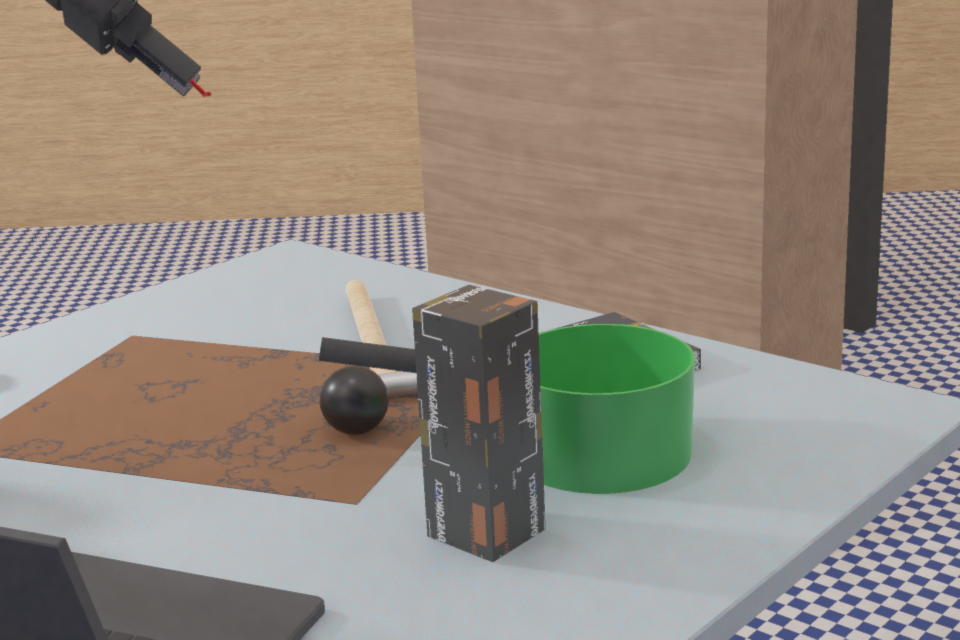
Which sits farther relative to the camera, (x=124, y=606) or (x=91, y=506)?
(x=91, y=506)

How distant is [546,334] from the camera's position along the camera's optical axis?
136.9 cm

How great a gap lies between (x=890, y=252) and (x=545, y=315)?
9.411ft

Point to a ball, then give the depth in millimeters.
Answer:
(354, 400), 1358 millimeters

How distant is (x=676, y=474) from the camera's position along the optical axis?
1284mm

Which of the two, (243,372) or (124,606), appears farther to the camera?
(243,372)

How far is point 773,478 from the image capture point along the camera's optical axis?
1272 mm

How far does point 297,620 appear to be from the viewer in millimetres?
1068

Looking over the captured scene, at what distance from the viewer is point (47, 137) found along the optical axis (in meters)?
4.886

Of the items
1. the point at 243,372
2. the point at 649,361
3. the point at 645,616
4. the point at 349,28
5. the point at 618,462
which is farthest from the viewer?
the point at 349,28

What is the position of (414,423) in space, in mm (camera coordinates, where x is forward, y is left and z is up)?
(1415, 64, -101)

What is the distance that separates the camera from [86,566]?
1.158 meters

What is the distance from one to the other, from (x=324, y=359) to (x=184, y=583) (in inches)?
10.05

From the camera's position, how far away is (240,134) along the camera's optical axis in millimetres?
4872

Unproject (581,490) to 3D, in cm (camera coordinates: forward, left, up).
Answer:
(126.2, -8.8, -14.9)

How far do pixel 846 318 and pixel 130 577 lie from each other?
112.80 inches

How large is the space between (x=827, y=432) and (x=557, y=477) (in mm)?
273

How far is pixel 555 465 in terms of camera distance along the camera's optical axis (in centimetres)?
126.4
